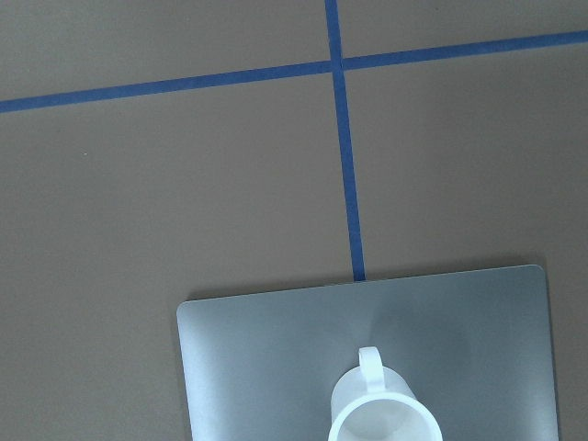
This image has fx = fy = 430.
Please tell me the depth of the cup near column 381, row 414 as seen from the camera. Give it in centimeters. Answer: 33.8 centimeters
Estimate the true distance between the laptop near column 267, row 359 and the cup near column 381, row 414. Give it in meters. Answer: 0.102 meters
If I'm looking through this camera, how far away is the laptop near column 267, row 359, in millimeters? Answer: 364 millimeters
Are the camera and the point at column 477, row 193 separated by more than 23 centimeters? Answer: Yes
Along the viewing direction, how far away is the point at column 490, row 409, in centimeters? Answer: 35.7 centimeters
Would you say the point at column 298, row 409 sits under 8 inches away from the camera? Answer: No
